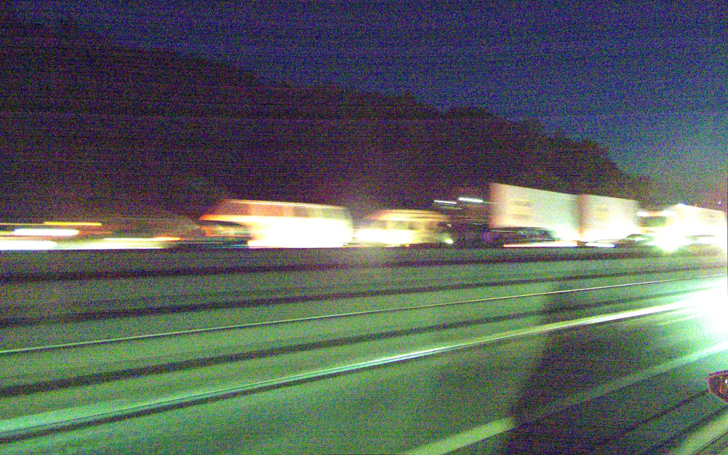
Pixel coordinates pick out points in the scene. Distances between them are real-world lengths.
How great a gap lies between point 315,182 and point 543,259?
69.0m

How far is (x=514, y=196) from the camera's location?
826 inches

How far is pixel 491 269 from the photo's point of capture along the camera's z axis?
130 inches

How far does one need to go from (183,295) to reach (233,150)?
68166 mm

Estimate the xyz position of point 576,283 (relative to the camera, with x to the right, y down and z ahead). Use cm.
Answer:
(227, 55, 404)

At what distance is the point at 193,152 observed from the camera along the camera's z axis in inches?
2520

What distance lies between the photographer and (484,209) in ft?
63.9

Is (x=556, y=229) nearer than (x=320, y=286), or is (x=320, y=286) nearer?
(x=320, y=286)

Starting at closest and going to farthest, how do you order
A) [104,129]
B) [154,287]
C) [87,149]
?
[154,287] < [87,149] < [104,129]

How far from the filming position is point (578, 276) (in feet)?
13.4

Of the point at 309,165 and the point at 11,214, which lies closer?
the point at 11,214

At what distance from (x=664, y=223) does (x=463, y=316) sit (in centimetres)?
4209

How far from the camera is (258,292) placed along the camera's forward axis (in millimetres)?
2335

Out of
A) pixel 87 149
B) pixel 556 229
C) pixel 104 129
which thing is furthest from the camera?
pixel 104 129

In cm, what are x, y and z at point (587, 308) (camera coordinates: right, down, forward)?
(248, 84, 419)

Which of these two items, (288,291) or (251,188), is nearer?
(288,291)

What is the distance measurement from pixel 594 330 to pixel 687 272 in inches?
73.2

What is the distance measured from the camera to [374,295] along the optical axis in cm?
270

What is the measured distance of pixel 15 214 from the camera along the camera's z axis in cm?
5170

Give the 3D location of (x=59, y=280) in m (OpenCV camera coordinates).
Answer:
(-1.49, 0.23, 1.80)

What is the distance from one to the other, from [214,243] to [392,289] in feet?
26.4

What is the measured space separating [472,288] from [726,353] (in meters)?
4.18

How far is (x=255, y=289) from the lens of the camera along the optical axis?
227 cm
